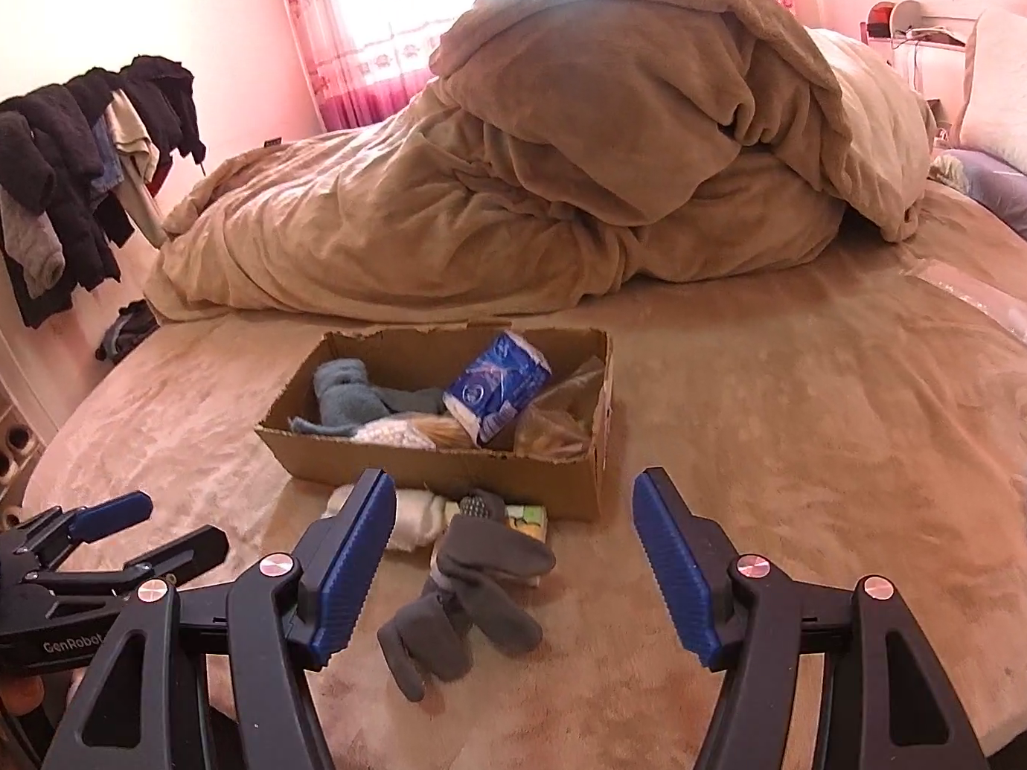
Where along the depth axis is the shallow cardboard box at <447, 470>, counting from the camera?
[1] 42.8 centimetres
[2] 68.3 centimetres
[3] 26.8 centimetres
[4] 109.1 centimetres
3
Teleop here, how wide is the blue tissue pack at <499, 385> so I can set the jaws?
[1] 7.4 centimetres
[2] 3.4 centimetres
1
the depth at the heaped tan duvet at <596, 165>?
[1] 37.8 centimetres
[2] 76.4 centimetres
1
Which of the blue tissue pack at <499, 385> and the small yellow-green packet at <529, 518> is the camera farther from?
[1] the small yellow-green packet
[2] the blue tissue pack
2
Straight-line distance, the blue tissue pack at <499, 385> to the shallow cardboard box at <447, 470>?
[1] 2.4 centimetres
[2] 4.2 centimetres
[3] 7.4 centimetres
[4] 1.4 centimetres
3
